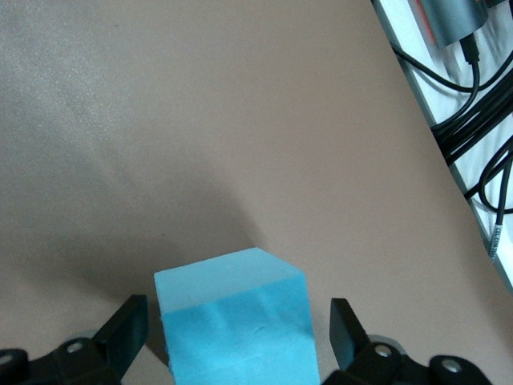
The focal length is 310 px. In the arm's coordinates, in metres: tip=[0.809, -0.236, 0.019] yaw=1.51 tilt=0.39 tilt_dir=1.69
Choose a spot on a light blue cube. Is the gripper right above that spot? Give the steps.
Light blue cube: at (234, 320)
Spot straight below the gripper: (239, 313)
Error right in the image ≈ -0.015 m
Error up in the image ≈ 0.014 m (measured in the arm's xy plane; from this camera angle, the point appears below the landing spot)
Image right, in the arm's axes = (cos(yaw), sin(yaw)) = (cos(1.51), sin(1.51)) = (0.061, 0.998)
Image up, in the arm's axes = (-sin(yaw), cos(yaw)) = (-0.998, 0.061)
Move = error right × image right + error up × image up = -0.015 × (0.061, 0.998) + 0.014 × (-0.998, 0.061) = (-0.015, -0.014) m
New position = tip + move = (0.809, -0.236) + (-0.015, -0.014) = (0.794, -0.250) m
Length of the move = √((-0.015)² + (-0.014)²) = 0.021 m
Lined up (within 0.02 m)? 0.021 ≥ 0.02, so no
